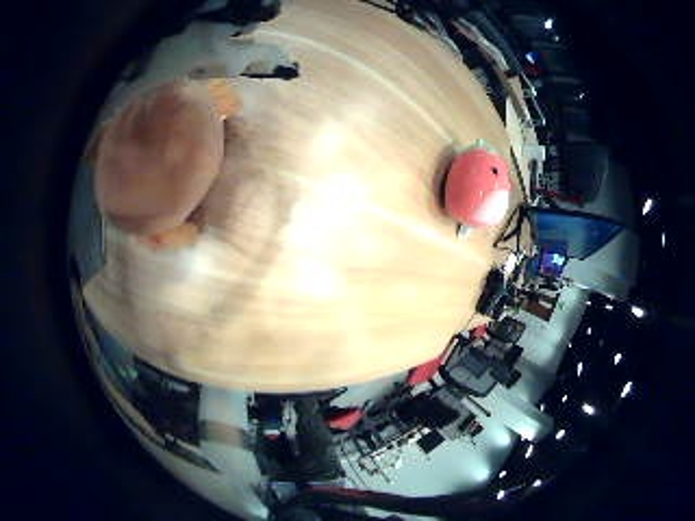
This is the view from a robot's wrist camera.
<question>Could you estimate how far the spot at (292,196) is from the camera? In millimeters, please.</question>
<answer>143 millimeters.</answer>
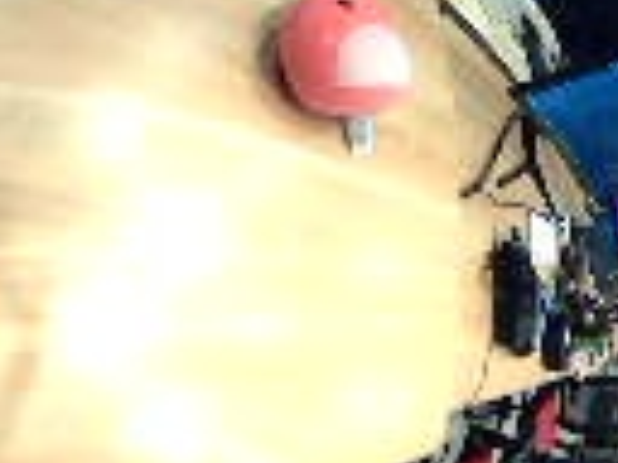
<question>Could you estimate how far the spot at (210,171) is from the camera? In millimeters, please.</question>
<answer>268 millimeters.</answer>
